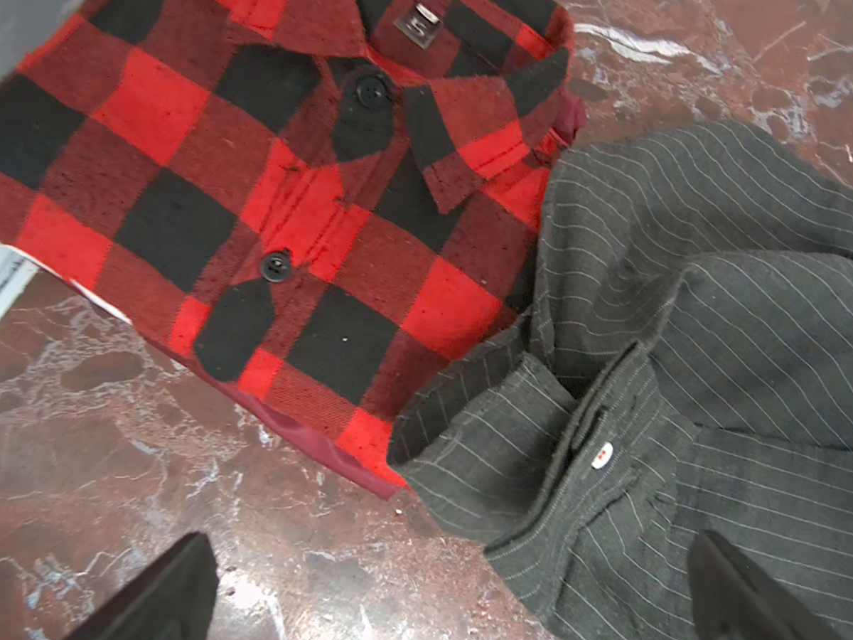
**If I push the plaid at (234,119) from its left side, will it move away from the centre or toward the centre of the photo?**
Toward the centre.

**Which side of the photo is the plaid not on, left or right?**
Right.

**Which way does the pinstriped shirt at (778,365) travel if it's shoved inward, toward the photo's middle, left or right?**
Left.

